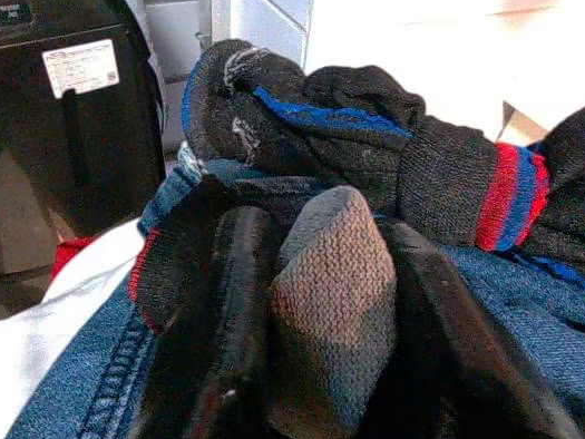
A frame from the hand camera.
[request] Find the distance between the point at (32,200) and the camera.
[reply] 20.4 in
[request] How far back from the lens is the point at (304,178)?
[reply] 4.9 in
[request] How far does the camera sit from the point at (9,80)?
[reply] 16.1 in
